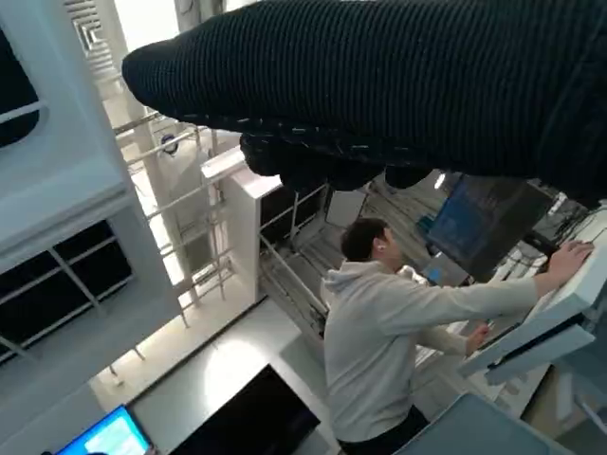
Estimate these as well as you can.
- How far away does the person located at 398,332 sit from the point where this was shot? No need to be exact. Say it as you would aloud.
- one hundred two centimetres
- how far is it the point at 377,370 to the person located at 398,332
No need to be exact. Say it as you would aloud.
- sixteen centimetres
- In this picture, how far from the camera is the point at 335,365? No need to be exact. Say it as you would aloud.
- one hundred seventeen centimetres
